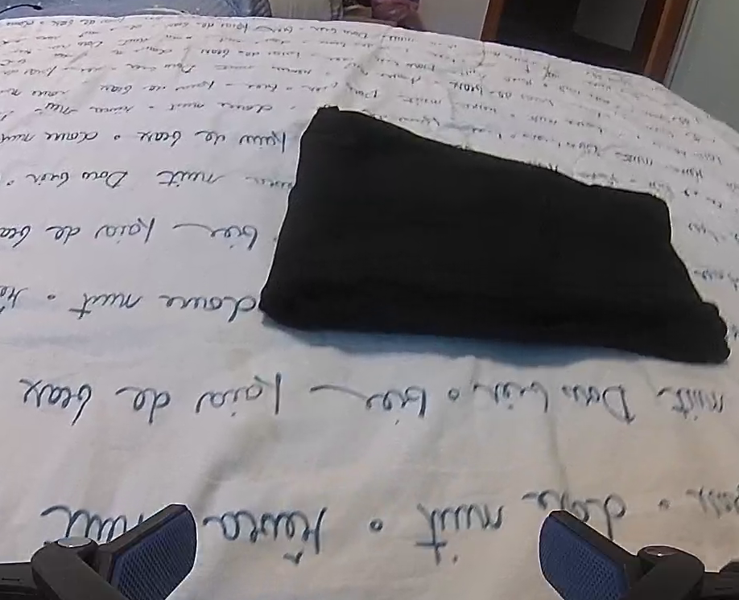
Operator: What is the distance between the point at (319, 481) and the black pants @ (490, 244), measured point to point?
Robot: 16.8 cm
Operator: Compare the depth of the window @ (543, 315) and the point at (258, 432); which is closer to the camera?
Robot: not found
